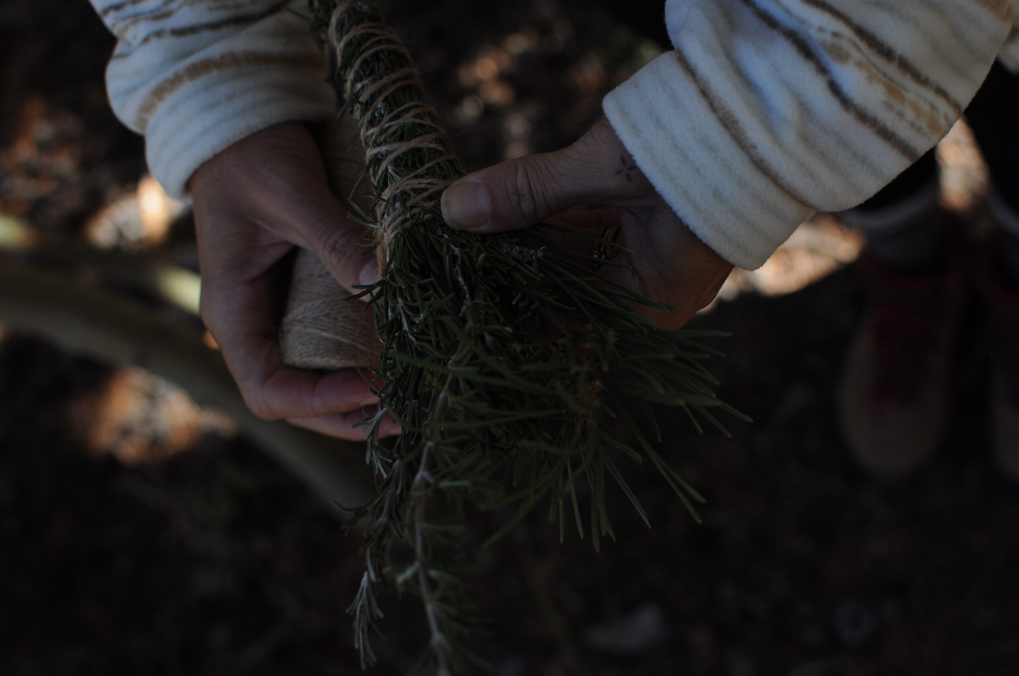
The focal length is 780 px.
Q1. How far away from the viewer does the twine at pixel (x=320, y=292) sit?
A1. Its depth is about 394 mm.

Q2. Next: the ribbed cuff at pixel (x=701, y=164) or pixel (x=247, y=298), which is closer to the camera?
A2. The ribbed cuff at pixel (x=701, y=164), I think.

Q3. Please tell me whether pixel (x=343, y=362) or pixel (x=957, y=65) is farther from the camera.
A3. It would be pixel (x=343, y=362).

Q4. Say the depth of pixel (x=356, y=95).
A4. Close to 353 mm.

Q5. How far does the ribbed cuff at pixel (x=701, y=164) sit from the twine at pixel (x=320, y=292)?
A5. ~197 mm

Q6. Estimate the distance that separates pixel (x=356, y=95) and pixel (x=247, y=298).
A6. My estimate is 131 mm.

